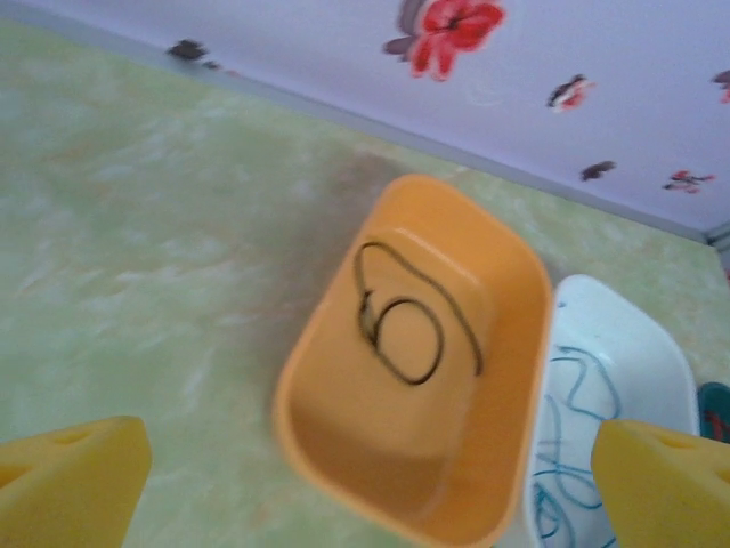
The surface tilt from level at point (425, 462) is 1 degree.
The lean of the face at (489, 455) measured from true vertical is 6 degrees.
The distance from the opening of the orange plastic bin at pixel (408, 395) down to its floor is 6.2 centimeters.
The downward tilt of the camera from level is 54 degrees.
